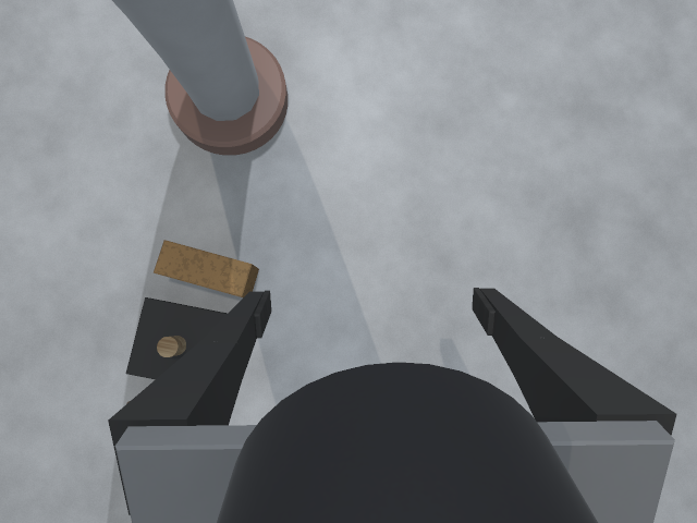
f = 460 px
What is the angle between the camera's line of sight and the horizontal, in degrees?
83°
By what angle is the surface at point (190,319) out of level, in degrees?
0°
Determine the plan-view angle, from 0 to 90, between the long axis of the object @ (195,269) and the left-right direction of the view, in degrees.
15°
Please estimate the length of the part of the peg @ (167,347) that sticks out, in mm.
18 millimetres
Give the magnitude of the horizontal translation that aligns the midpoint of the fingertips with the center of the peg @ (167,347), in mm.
127 millimetres
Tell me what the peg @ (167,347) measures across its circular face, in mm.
14 millimetres
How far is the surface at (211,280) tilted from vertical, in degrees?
90°
